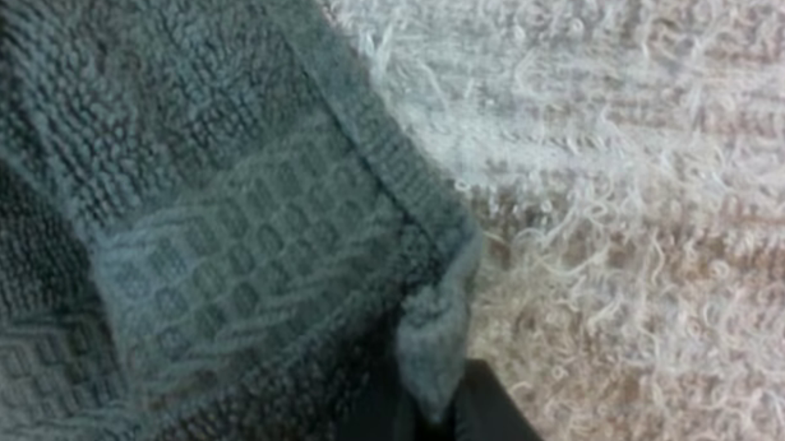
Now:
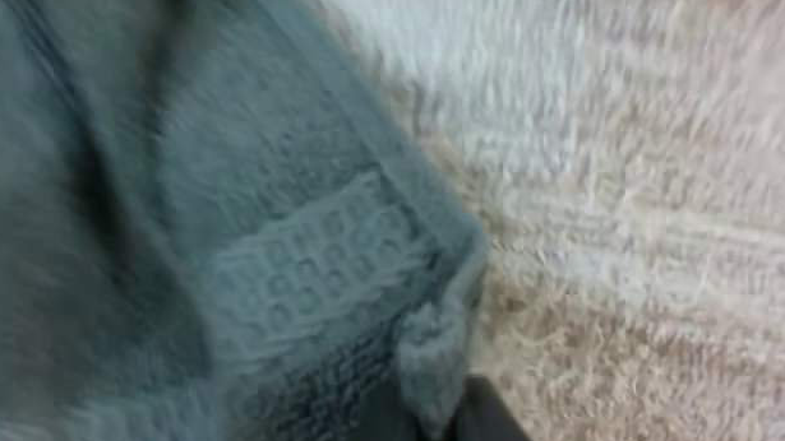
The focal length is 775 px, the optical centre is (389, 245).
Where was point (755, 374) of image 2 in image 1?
out of view
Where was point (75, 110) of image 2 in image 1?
out of view
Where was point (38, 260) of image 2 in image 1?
out of view
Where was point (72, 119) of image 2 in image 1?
out of view
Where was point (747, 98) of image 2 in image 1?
out of view
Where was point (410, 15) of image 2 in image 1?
out of view
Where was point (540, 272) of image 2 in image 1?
[575, 176]
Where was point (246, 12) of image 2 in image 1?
out of view
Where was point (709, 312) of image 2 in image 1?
out of view
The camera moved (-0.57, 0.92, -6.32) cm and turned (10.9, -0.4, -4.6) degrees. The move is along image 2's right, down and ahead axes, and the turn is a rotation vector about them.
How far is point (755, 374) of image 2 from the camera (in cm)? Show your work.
In image 1: out of view, so can't triangulate
Depth ~ 19.0 cm
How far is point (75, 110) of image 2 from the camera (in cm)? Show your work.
In image 1: out of view, so can't triangulate
Depth ~ 16.6 cm
